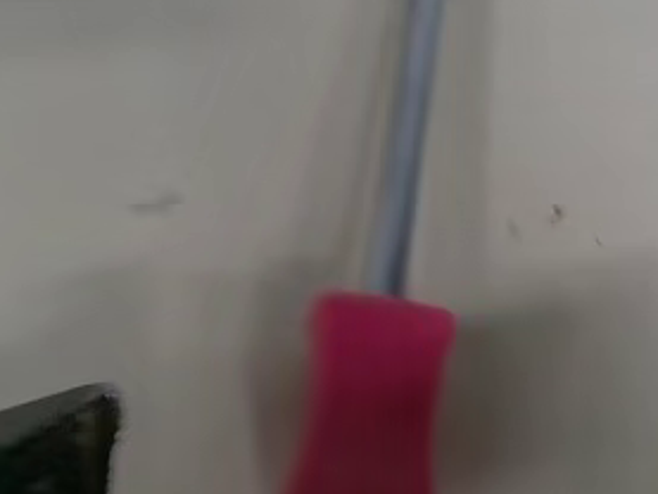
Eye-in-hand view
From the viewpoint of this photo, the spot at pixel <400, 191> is 0.12 m away.
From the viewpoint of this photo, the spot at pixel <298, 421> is 0.11 m away.
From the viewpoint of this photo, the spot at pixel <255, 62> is 0.13 m away.
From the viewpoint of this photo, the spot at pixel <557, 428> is 0.11 m away.
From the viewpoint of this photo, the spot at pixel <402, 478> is 0.10 m away.
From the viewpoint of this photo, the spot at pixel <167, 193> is 0.12 m away.
